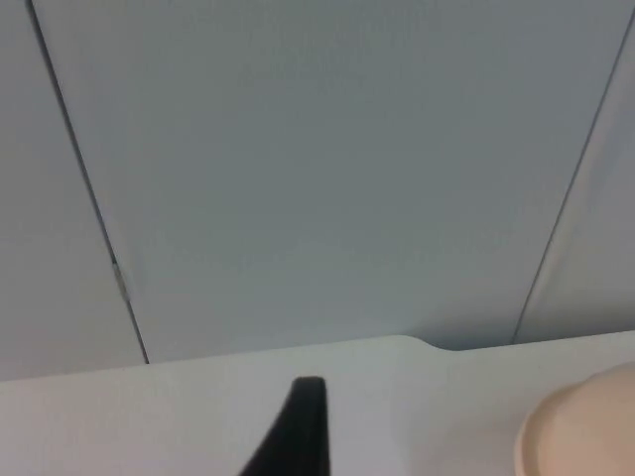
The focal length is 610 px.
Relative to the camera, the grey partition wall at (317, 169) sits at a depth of 48 centimetres.
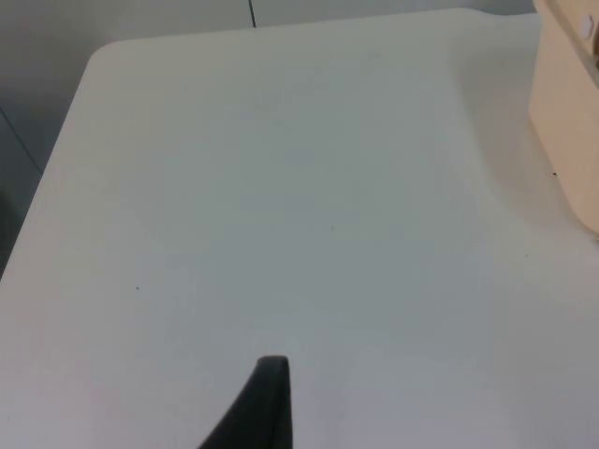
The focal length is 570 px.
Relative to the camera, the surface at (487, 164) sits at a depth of 55 centimetres.
